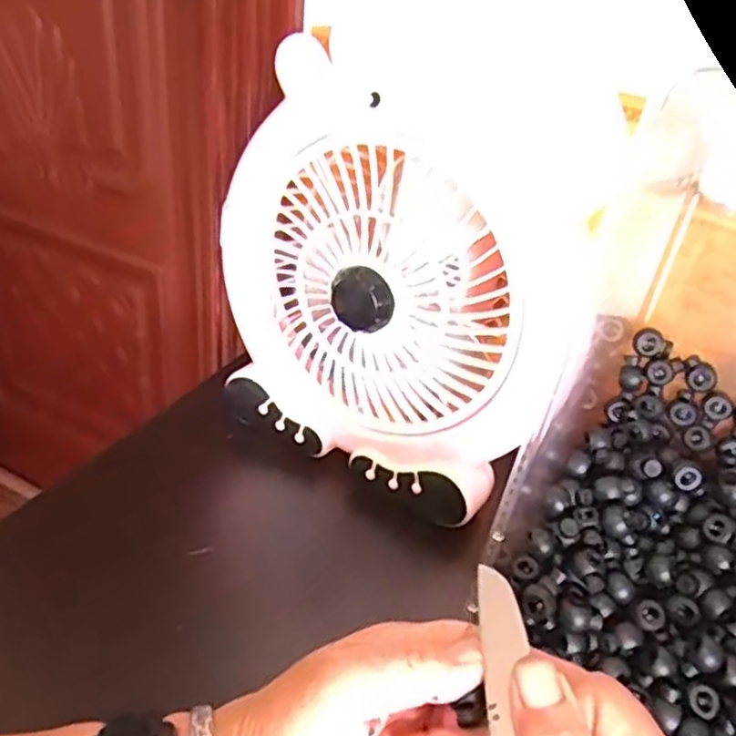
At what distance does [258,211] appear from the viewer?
47.0 centimetres

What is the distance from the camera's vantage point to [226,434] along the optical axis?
1.668 feet

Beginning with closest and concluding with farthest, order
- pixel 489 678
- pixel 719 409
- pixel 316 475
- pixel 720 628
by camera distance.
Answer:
pixel 489 678, pixel 720 628, pixel 719 409, pixel 316 475

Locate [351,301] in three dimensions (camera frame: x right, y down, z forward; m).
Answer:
(-0.010, -0.039, 0.411)

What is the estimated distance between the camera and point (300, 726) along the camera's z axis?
23.8cm

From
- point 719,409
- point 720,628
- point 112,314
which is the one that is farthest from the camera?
point 112,314

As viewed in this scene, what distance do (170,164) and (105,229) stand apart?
0.201 m

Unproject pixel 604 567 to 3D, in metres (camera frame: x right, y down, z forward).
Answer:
(0.128, 0.108, 0.374)

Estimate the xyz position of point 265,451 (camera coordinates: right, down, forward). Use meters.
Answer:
(-0.074, 0.060, 0.502)

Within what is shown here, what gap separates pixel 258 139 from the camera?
43.2 cm

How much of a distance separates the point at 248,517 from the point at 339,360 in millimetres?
153

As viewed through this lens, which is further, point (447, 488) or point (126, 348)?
point (126, 348)

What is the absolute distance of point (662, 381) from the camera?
417 mm

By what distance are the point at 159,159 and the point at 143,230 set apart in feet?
0.460

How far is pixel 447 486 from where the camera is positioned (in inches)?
17.10

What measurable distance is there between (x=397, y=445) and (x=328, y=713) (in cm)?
22.0

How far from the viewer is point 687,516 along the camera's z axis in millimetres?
396

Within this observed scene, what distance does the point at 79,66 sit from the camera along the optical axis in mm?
842

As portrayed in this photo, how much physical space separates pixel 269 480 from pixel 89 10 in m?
0.629

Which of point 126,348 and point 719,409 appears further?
point 126,348

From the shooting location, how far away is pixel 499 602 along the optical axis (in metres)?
0.267

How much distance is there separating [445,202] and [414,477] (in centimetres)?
17.3
